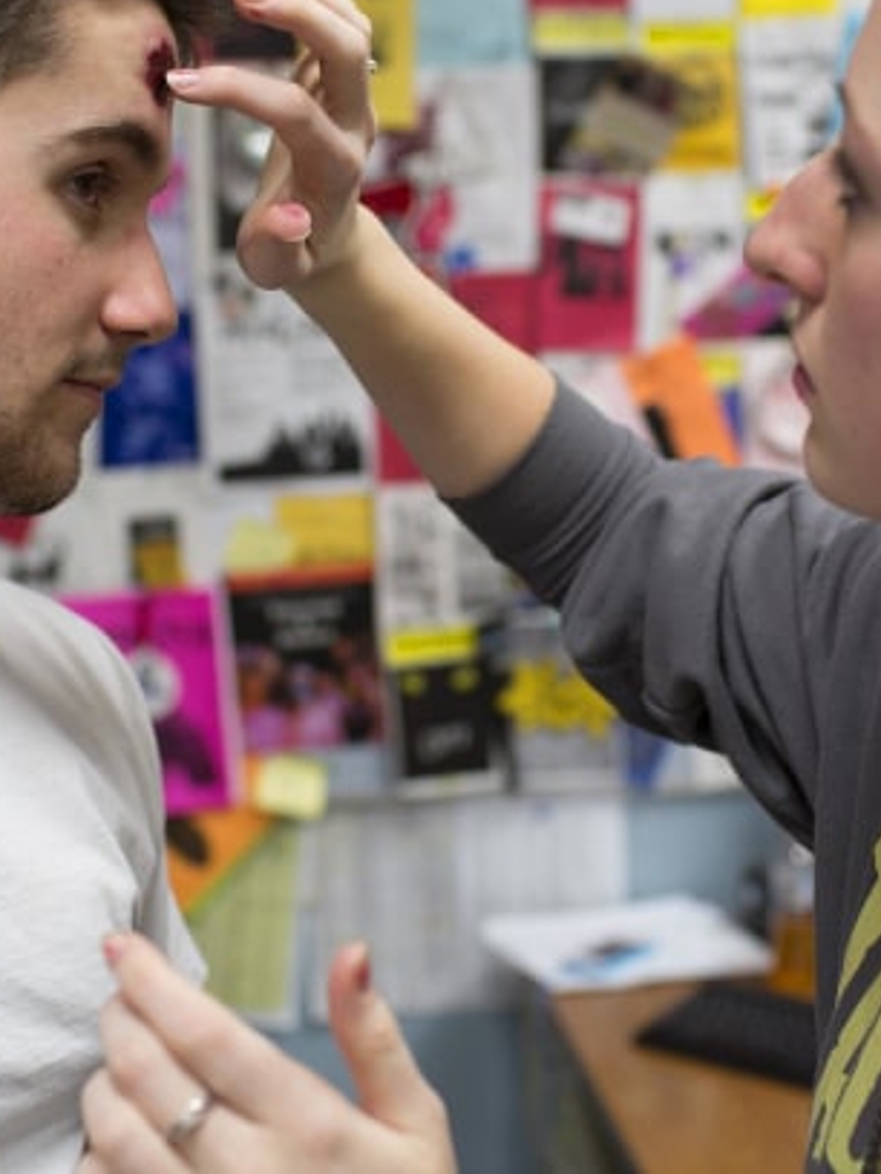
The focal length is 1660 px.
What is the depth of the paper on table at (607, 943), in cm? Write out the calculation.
Endpoints: (501, 959), (746, 930)
True size ≈ 32.2 cm
Apparent size = √((746 − 501)² + (959 − 930)²) = 247 px
Distance from the camera = focal length × true size / apparent size = 1660 × 32.2 / 247 = 216.4 cm
